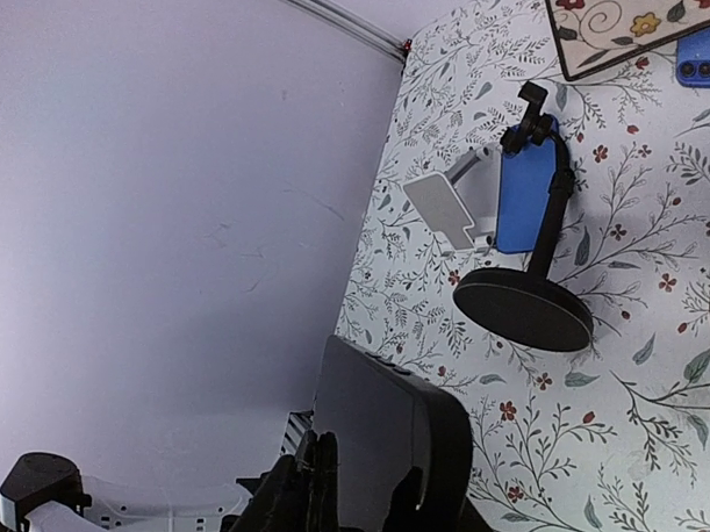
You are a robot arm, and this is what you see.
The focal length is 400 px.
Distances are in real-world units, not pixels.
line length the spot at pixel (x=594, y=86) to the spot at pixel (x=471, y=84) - 20 centimeters
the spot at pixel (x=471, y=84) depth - 49 centimeters
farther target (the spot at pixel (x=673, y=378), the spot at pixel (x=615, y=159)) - the spot at pixel (x=615, y=159)
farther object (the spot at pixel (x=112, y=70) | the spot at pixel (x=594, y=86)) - the spot at pixel (x=112, y=70)
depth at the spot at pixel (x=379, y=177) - 63 centimeters
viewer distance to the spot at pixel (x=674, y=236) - 23 centimeters
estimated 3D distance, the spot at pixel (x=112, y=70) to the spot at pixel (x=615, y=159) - 67 centimeters
